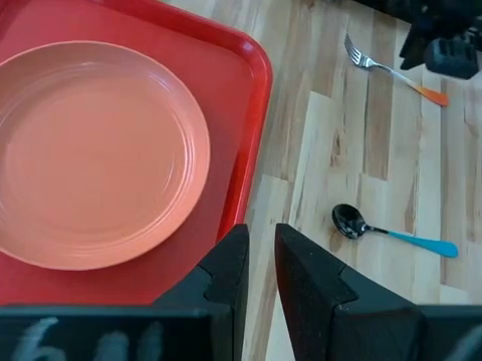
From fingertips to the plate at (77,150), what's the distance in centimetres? approx. 31.6 cm
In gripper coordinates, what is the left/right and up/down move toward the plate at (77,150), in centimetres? left: 18.6 cm, down: 3.3 cm
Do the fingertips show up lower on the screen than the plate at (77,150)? yes
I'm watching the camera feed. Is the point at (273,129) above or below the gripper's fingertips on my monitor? above
